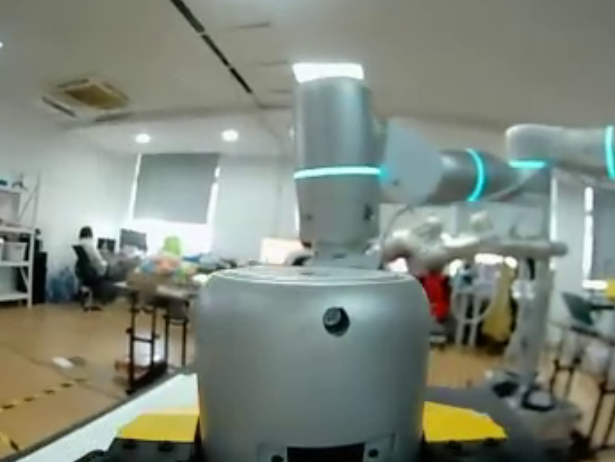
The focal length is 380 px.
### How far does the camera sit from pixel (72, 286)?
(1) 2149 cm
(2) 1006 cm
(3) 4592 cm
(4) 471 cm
(4)

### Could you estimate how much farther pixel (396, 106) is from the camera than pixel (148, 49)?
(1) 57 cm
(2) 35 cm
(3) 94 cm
(3)

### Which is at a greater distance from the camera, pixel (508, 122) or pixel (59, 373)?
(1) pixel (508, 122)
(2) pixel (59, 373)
(1)

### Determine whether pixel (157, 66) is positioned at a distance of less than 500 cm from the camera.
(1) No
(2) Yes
(2)

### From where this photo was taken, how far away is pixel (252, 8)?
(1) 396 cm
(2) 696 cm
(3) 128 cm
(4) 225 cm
(4)

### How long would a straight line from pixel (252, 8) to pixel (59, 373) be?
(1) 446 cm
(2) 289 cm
(2)

